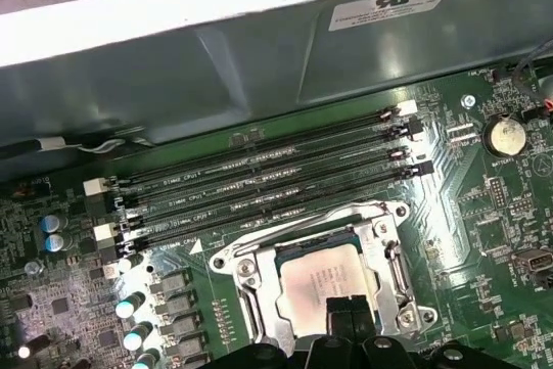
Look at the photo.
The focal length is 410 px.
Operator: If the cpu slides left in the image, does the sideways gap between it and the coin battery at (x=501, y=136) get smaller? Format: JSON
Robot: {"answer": "no"}
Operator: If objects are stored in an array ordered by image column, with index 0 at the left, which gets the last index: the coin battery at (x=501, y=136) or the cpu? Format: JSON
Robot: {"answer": "the coin battery"}
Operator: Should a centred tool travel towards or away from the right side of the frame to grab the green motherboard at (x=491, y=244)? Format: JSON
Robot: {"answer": "towards"}
